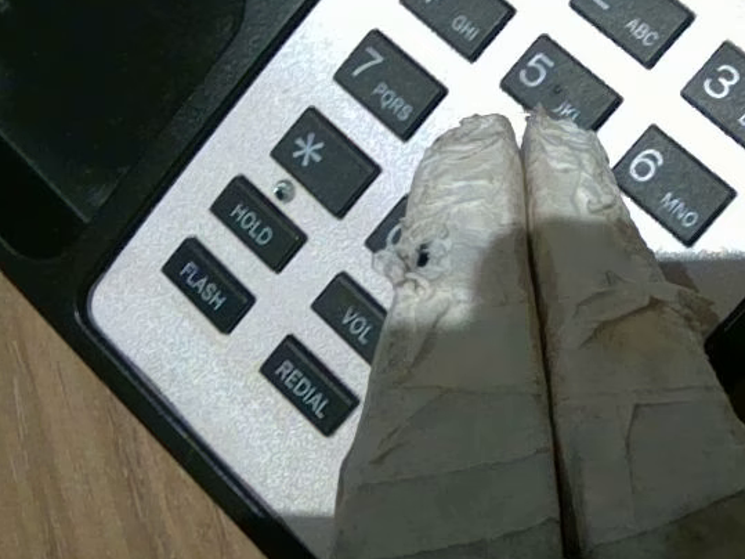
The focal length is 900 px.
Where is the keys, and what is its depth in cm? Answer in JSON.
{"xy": [568, 78], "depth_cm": 12.5}
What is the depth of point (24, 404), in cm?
17.6
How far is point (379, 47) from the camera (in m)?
0.13
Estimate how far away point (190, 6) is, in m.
0.15
